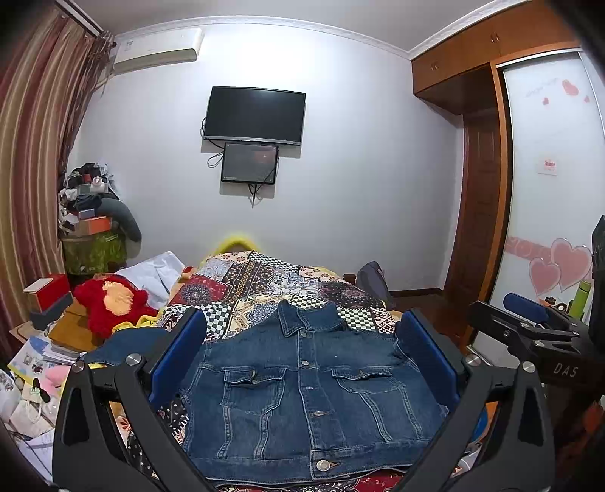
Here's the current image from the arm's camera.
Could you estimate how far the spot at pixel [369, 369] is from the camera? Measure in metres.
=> 0.460 m
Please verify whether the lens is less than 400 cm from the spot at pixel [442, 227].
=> Yes
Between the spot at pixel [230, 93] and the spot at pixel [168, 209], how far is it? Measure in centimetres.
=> 103.0 cm
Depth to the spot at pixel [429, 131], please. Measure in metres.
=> 1.891 m
